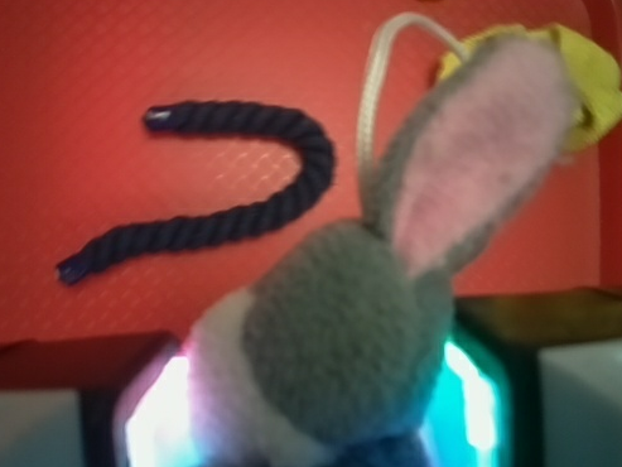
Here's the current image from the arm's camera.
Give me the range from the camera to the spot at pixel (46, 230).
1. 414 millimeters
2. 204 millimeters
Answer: 2
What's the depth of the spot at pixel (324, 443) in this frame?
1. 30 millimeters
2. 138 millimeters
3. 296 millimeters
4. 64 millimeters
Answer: 4
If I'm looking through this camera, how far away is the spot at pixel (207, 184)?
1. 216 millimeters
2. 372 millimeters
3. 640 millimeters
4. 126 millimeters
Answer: 1
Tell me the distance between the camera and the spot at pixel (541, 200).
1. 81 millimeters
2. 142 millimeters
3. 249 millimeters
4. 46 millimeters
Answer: 3
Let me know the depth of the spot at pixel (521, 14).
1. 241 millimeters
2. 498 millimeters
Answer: 1
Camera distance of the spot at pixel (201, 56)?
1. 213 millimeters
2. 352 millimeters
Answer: 1
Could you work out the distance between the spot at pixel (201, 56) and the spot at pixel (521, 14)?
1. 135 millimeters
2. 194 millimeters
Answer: 2
